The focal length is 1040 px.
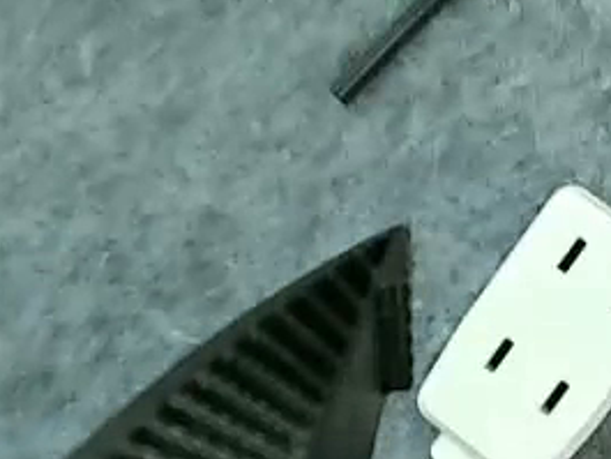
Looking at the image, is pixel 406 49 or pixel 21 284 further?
pixel 21 284

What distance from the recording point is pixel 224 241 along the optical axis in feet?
0.70

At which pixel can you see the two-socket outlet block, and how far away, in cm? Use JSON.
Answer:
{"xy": [552, 342], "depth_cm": 17.5}

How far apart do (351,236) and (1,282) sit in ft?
0.24

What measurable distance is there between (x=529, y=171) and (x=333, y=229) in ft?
0.13

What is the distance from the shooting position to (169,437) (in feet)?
0.32

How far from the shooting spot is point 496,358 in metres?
0.18

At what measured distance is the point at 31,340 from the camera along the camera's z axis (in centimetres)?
22.3

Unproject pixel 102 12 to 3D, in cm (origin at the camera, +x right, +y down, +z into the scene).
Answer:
(-4.2, -4.5, 21.9)

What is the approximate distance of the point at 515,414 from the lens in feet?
0.59

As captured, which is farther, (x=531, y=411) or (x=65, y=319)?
(x=65, y=319)

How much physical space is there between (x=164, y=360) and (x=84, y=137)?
0.157 ft

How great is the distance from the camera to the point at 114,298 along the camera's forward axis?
8.59 inches

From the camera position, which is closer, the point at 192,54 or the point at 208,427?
the point at 208,427

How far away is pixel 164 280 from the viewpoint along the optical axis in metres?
0.21

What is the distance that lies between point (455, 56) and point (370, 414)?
9.8cm

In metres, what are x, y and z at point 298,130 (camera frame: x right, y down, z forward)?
(-0.001, -0.020, 0.208)

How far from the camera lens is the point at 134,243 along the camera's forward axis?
217 millimetres
